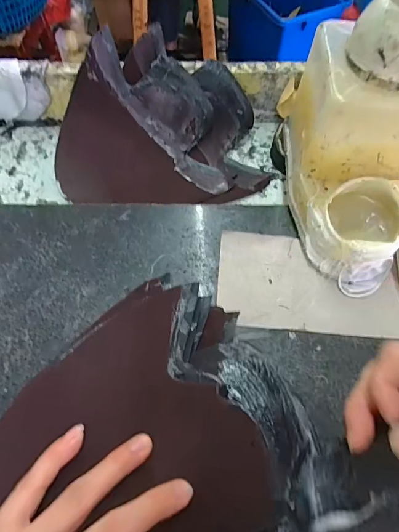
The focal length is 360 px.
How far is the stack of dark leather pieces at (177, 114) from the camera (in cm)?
40.9
